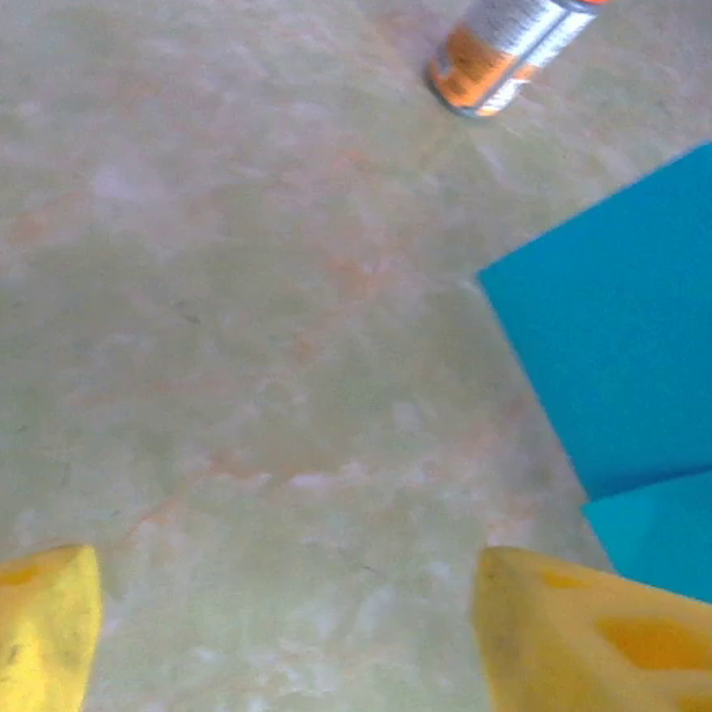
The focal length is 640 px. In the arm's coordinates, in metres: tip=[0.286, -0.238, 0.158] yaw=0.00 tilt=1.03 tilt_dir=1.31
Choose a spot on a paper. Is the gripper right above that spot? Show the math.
Paper: at (670, 333)
Where the gripper would land: (113, 603)
Gap right in the image ≈ 0.178 m
Gap up in the image ≈ 0.097 m
Image right, in the arm's axes = (cos(yaw), sin(yaw)) = (cos(0.00), sin(0.00)) = (1.000, 0.000)
Image up, in the arm's axes = (-sin(yaw), cos(yaw)) = (0.000, 1.000)
Move = gap right · image right + gap up · image up = 0.178 · (1.000, 0.000) + 0.097 · (0.000, 1.000) = (0.178, 0.097) m
New position = tip + move = (0.286, -0.238) + (0.178, 0.097) = (0.464, -0.141) m
Distance to move = √(0.178² + 0.097²) = 0.203 m
Lined up (within 0.02 m)? 0.203 ≥ 0.02, so no
